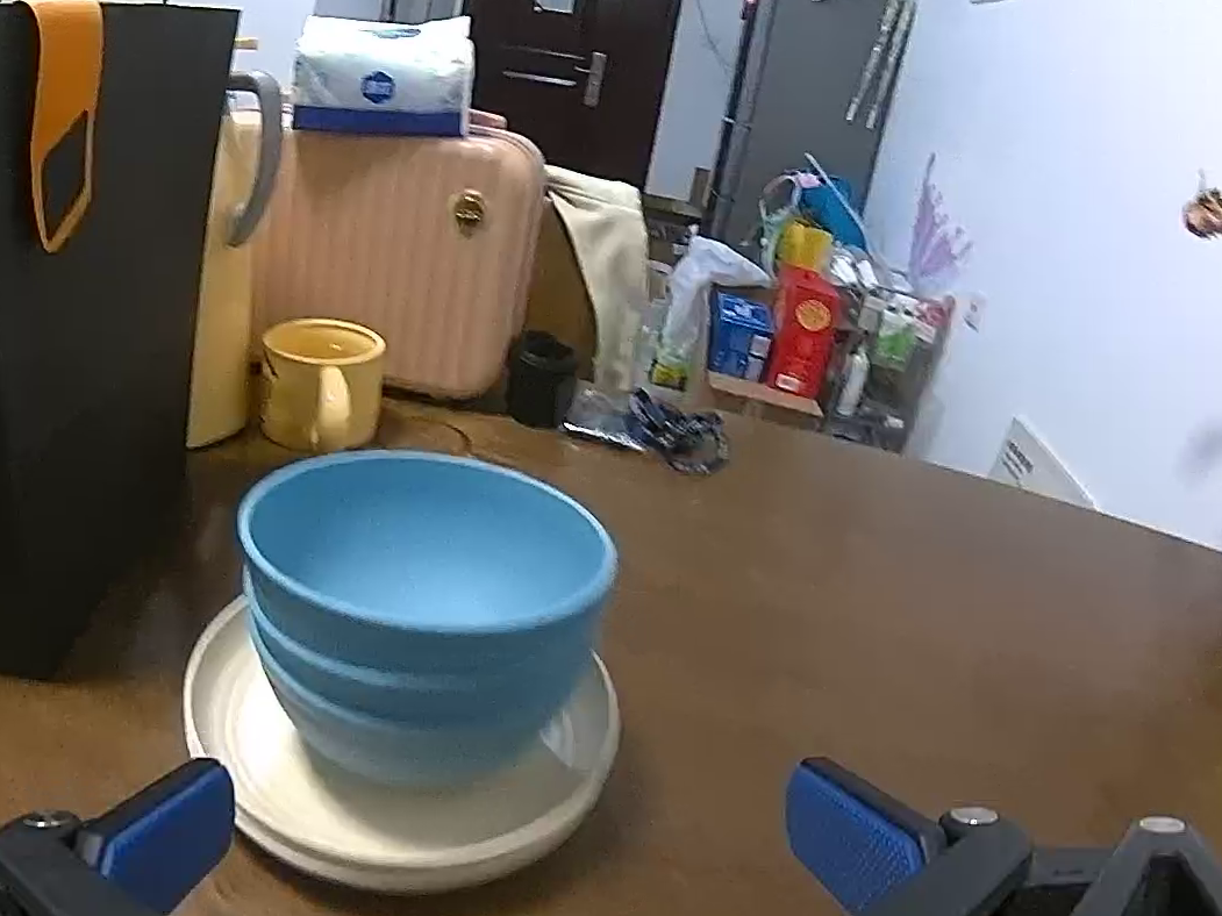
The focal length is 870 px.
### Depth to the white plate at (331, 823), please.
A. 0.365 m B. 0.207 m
A.

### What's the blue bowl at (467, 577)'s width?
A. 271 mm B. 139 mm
B.

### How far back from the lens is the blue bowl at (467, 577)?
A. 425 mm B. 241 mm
A.

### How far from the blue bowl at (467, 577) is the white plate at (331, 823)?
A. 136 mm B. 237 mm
A.

